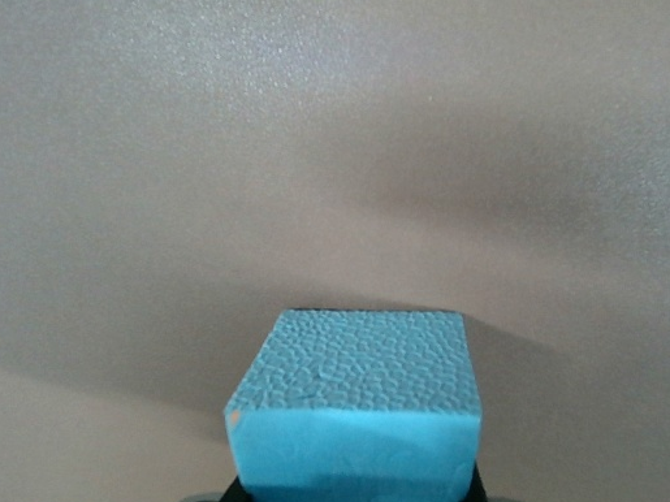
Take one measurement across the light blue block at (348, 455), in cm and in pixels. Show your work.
Actual size ≈ 5.6 cm
Edges: (233, 455), (475, 455)
Size in pixels = 475 - 233 = 242 px
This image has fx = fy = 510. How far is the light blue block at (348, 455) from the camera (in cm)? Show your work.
Distance = focal length × actual size / size in pixels = 510 × 5.6 / 242 = 11.8 cm
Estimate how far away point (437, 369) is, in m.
0.13
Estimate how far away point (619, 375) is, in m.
0.17
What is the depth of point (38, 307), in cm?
17.7
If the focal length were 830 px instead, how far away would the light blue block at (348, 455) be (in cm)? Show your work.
Distance = focal length × actual size / size in pixels = 830 × 5.6 / 242 = 19.2 cm
